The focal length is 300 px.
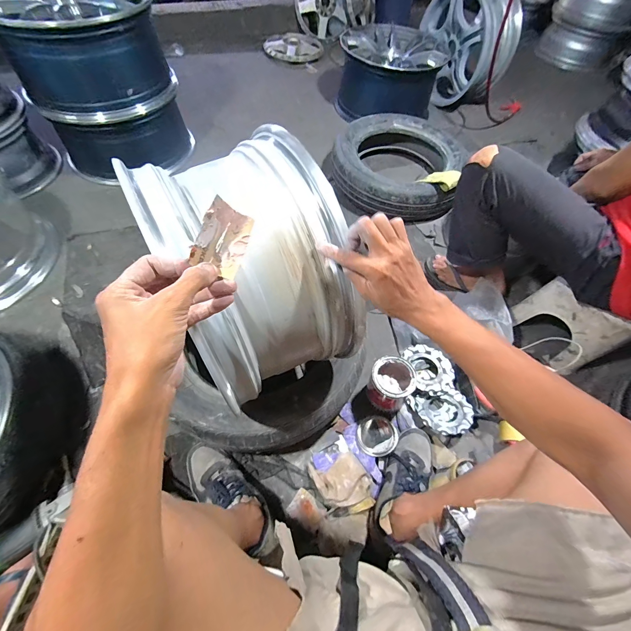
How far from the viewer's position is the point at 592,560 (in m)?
0.35

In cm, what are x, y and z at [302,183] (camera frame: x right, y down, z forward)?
(-1.8, -18.3, 41.9)

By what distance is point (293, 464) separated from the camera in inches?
27.48

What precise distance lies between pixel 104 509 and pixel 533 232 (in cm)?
86.0

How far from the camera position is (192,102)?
1430 millimetres

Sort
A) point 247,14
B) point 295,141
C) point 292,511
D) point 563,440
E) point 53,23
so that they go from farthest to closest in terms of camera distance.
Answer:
point 247,14
point 53,23
point 292,511
point 295,141
point 563,440

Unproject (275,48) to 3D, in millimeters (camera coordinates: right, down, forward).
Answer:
(-230, -1525, 1723)

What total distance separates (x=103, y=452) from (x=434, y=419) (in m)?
0.74

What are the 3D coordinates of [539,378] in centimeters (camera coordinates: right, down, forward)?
(24.4, 6.8, 32.8)

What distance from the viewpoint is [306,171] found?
0.42 metres

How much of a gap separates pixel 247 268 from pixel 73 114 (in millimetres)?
1179

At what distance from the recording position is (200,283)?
0.838 ft

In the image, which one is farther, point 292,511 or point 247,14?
point 247,14

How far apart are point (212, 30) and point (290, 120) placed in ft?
2.83

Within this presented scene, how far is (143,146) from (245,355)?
1.26 m

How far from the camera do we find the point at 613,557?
34.1cm

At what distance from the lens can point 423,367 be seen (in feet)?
2.72

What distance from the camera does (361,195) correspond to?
1085 millimetres

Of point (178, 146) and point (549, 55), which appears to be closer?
point (178, 146)

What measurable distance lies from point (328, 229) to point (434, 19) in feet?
5.39

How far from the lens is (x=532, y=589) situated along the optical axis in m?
0.35

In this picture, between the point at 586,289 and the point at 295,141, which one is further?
the point at 586,289

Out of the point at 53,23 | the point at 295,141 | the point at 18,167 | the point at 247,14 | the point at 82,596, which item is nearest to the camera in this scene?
the point at 82,596
